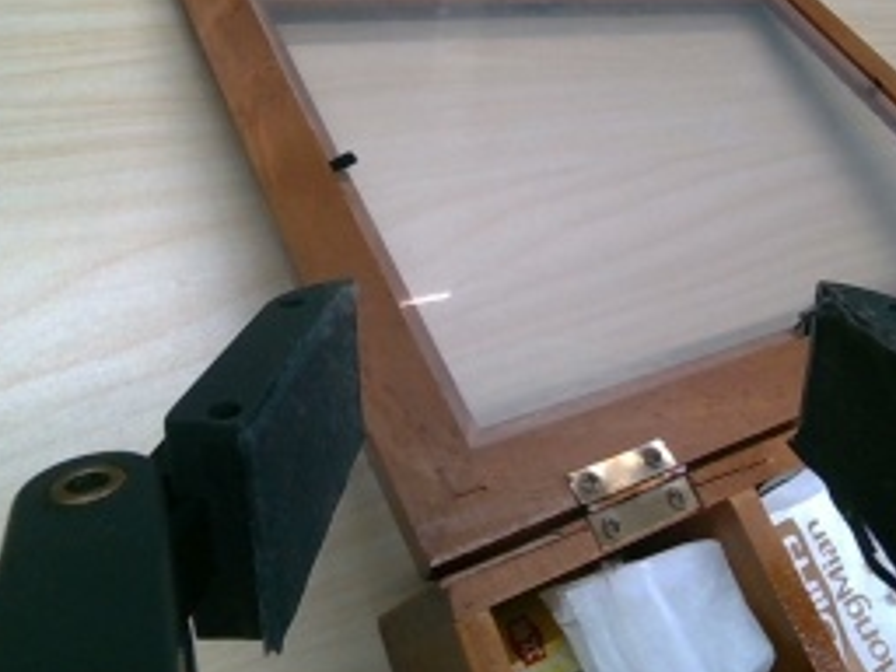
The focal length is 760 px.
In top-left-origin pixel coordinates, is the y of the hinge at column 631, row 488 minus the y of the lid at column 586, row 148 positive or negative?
positive
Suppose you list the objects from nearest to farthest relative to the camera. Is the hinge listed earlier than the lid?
yes
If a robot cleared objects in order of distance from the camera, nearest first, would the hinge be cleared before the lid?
yes
